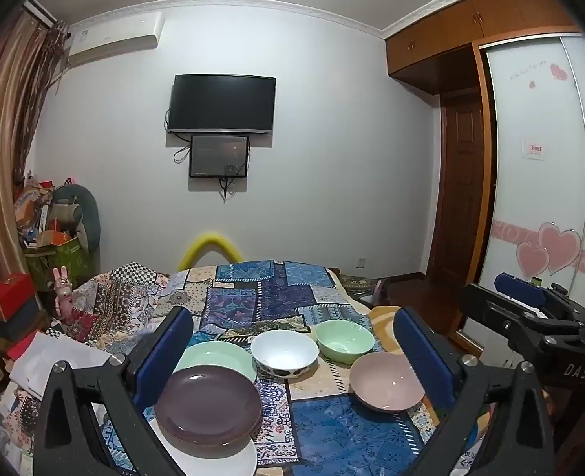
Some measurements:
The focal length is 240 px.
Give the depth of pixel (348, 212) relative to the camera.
1.96m or so.

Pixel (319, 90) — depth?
Pixel (319, 90) sits about 1.64m away.

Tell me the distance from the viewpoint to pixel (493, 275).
1.04m.

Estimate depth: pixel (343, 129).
The camera is 1.78m from pixel (343, 129).

